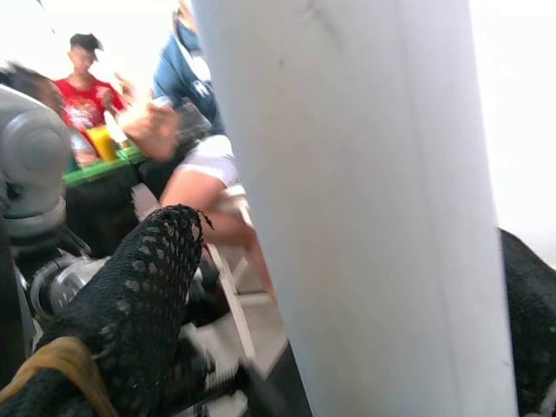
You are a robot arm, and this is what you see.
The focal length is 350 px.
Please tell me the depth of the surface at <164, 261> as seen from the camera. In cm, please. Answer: approx. 7.0 centimeters
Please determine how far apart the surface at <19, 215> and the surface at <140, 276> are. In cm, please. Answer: approx. 30.1 centimeters
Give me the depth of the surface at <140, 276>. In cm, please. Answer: approx. 6.4 centimeters
